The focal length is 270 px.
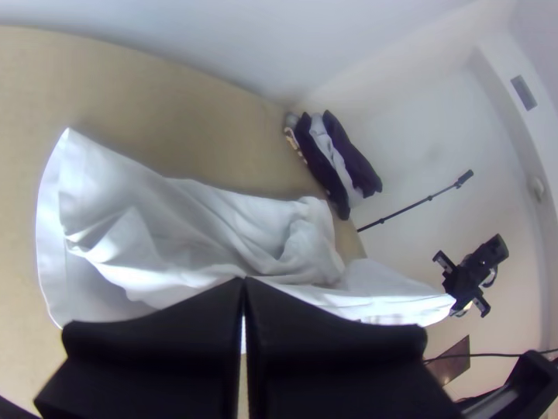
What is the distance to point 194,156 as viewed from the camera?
374mm

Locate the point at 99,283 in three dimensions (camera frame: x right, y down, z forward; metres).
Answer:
(-0.153, 0.064, 0.186)

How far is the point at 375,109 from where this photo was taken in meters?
1.718

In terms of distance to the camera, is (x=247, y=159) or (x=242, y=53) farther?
(x=242, y=53)

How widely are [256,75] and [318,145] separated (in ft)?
1.235

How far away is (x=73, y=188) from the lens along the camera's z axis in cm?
19.0

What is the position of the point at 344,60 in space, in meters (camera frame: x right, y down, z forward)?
(0.297, -0.626, 0.991)

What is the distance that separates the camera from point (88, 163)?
20.4 cm

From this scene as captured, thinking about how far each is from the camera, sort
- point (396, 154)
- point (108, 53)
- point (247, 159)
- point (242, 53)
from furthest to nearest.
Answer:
point (396, 154) → point (242, 53) → point (247, 159) → point (108, 53)

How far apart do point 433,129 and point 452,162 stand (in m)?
0.283

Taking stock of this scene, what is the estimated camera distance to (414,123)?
178.8 cm

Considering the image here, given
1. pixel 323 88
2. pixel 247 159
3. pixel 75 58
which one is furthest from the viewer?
pixel 323 88

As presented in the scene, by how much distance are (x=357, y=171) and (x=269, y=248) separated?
1.585 feet

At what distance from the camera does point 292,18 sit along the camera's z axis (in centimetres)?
64.8

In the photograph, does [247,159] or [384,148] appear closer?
[247,159]

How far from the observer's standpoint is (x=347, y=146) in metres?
0.767

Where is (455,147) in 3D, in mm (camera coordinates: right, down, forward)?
(1349, -466, 1663)

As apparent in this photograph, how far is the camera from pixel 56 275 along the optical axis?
0.516ft

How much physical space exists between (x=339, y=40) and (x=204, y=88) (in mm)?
645

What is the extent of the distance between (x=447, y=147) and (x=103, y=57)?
2101 mm

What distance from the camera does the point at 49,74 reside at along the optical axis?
203 millimetres

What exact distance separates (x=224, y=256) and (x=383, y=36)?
1105 millimetres

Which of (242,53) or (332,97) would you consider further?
(332,97)
